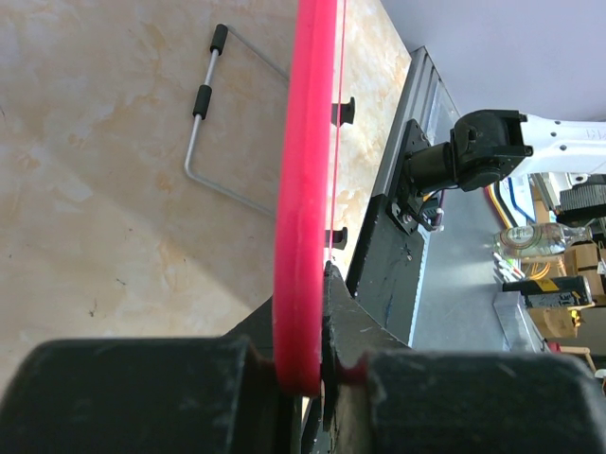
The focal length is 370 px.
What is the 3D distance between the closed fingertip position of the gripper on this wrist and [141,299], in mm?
138

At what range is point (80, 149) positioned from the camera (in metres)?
0.22

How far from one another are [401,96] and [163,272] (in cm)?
50.5

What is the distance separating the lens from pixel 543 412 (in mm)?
30

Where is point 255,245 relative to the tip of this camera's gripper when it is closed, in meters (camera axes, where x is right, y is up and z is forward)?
(-0.045, 0.004, 0.161)

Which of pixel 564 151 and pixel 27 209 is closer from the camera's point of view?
pixel 27 209

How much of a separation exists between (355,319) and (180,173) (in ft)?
0.71

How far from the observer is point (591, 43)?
642mm

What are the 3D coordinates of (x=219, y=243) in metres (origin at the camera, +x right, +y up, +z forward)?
(-0.068, -0.012, 0.284)

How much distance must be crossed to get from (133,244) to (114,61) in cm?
12.5

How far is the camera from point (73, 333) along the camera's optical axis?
202 millimetres

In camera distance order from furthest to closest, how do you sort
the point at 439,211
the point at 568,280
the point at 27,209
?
the point at 568,280 > the point at 439,211 > the point at 27,209

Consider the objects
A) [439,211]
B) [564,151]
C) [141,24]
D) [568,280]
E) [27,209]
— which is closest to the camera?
[27,209]

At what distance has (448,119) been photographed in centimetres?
75.0

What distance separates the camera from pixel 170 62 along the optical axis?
28.1 cm

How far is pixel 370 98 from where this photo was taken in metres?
0.51

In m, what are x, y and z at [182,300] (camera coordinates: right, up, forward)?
(-0.086, -0.050, 0.253)

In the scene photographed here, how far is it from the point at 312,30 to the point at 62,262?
0.668ft

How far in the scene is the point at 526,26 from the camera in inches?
25.08

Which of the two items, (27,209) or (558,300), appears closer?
(27,209)

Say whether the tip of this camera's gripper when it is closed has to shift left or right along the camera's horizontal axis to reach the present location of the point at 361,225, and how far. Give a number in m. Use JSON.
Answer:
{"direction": "right", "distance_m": 0.061}

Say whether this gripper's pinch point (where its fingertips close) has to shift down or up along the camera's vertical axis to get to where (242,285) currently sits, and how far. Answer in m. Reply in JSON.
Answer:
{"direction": "down", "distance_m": 0.026}

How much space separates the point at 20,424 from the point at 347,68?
20.01 inches

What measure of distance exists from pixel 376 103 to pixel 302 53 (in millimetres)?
491

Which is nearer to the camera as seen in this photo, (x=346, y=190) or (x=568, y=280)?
(x=346, y=190)

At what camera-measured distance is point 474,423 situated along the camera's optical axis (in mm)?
29

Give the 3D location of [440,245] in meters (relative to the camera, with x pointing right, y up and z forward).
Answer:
(0.211, -0.028, 0.587)
